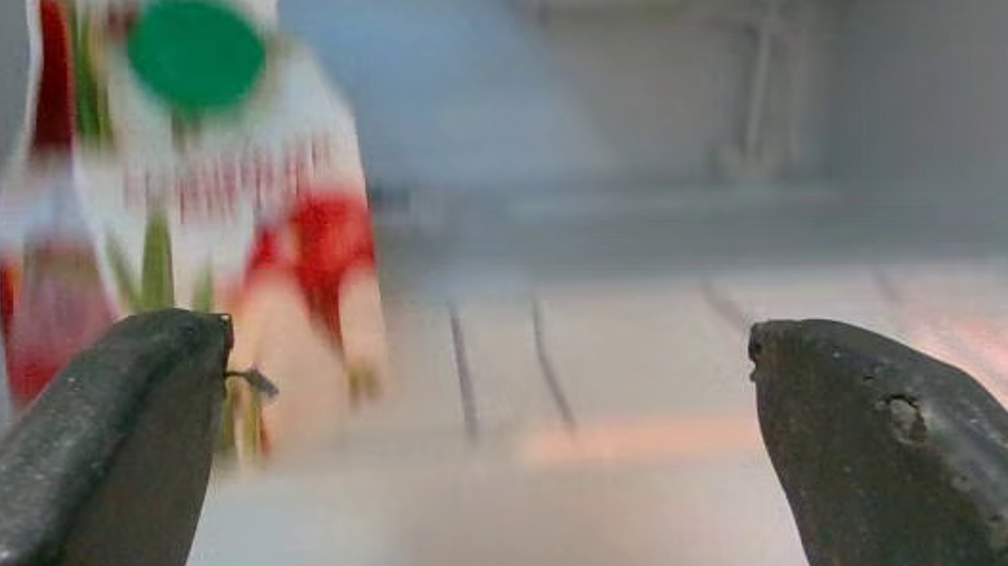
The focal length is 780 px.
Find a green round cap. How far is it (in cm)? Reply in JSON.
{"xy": [197, 54], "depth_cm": 16.5}
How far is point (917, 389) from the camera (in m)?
0.07
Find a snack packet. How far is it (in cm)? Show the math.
Pixel: (186, 165)
Opposite edges: (8, 163), (364, 194)
Apparent span = sqrt((364 - 8)^2 + (194 - 163)^2) = 357 px
Actual span: about 7.4 cm
Depth = focal length * actual span / apparent span = 780 * 7.4 / 357 = 16.2 cm
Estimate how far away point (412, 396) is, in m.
0.22
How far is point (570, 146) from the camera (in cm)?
38.4
